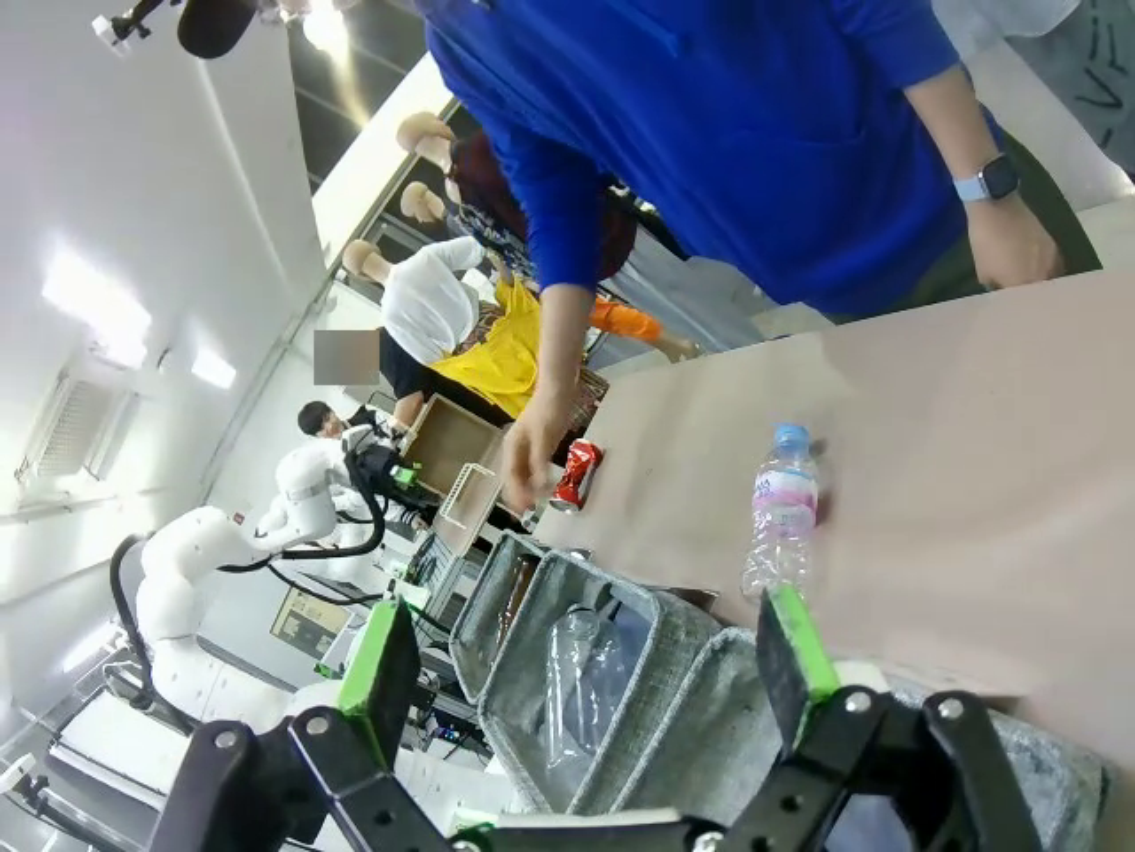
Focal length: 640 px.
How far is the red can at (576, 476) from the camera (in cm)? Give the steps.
Real size ≈ 12.0 cm
Edges: (564, 509), (589, 443)
Size in the image = sqrt((589 - 564)^2 + (509 - 443)^2) = 71 px
Depth = focal length * real size / size in the image = 640 * 12.0 / 71 = 108.2 cm
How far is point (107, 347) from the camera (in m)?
2.46
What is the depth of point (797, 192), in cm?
52.9
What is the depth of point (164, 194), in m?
2.30
